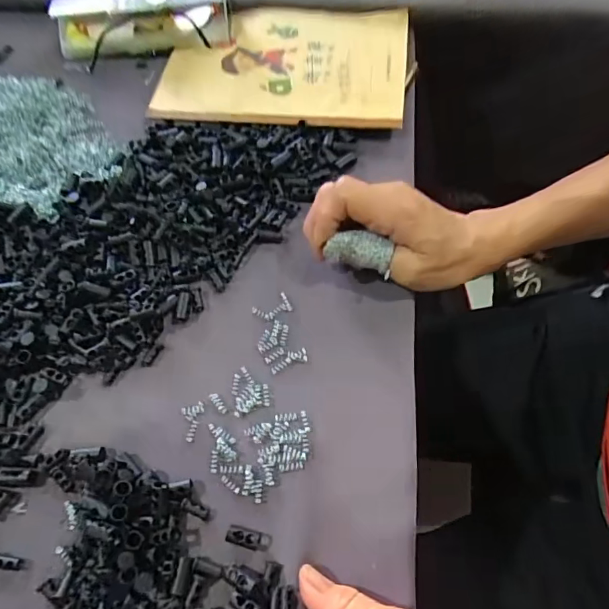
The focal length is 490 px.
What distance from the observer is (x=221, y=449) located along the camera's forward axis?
11.15 inches

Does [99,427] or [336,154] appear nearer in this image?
[99,427]

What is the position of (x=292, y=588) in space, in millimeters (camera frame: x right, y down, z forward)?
(-6, 146, 242)

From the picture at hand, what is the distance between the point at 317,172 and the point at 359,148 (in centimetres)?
4.2

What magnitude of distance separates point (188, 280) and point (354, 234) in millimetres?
118

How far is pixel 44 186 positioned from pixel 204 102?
0.144 meters

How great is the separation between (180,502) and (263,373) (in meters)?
0.088

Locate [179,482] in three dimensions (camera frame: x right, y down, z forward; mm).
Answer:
(-71, 100, 272)

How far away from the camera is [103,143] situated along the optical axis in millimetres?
413

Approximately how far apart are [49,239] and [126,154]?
9.6 centimetres

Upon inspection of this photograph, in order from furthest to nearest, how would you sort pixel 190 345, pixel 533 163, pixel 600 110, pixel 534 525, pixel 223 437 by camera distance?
pixel 533 163
pixel 600 110
pixel 534 525
pixel 190 345
pixel 223 437

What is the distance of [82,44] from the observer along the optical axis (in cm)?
46.8

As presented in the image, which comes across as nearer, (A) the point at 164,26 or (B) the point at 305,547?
(B) the point at 305,547

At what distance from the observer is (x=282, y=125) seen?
407mm

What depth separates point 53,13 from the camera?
1.495 ft

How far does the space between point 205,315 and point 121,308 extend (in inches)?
2.09

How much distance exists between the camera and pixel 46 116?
42.5 centimetres

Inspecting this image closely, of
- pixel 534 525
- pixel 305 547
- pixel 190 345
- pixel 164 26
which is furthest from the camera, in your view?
pixel 164 26

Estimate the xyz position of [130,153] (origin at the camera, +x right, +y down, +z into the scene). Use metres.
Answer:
(-0.138, -0.119, 0.403)

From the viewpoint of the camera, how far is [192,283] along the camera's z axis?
13.38 inches

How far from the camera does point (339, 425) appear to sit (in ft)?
0.937

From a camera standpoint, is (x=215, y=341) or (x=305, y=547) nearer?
(x=305, y=547)

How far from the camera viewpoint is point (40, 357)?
32.0 centimetres
